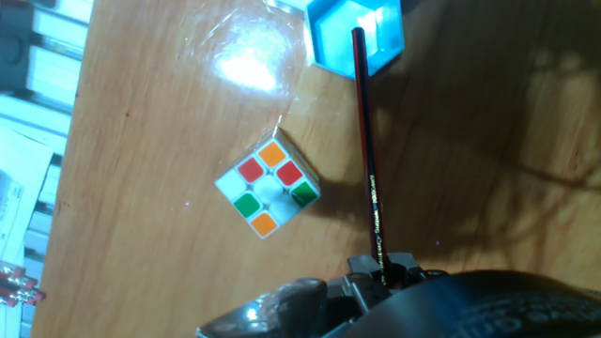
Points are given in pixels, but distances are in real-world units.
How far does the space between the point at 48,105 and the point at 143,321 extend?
0.665 ft

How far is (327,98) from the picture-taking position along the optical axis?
0.342m

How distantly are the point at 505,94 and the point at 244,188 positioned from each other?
22.1cm

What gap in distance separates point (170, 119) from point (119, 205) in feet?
0.284

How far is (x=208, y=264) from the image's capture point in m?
0.375

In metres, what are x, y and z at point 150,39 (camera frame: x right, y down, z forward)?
(-0.121, -0.102, 0.330)

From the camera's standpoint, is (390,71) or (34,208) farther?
(34,208)

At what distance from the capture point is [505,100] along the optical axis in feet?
1.130

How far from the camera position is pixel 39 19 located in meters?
0.327

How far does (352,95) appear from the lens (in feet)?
1.120

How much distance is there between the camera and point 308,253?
37.4 cm

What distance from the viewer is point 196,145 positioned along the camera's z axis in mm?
349

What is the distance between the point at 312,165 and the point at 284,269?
0.098m

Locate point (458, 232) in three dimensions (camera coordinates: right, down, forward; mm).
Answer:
(132, 53, 371)

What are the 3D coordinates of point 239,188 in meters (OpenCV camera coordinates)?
(-0.047, 0.012, 0.300)

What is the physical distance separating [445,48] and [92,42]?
0.900ft

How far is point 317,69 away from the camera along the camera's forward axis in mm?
336

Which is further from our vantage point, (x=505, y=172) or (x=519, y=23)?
(x=505, y=172)

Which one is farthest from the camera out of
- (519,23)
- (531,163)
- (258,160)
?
(531,163)

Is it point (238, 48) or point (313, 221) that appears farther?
point (313, 221)

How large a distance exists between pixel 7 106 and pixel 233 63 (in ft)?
0.611

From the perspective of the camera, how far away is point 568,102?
0.345m

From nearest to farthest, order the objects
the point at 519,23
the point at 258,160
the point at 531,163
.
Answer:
1. the point at 258,160
2. the point at 519,23
3. the point at 531,163
